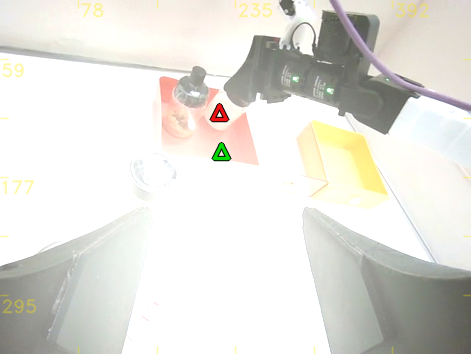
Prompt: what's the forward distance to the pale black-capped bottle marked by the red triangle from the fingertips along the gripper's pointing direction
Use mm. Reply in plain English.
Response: 367 mm or so.

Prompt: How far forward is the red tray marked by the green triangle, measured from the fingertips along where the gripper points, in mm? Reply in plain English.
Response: Roughly 337 mm ahead of the tips.

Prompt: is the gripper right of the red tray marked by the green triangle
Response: Yep

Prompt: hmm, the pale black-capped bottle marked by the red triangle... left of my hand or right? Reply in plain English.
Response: left

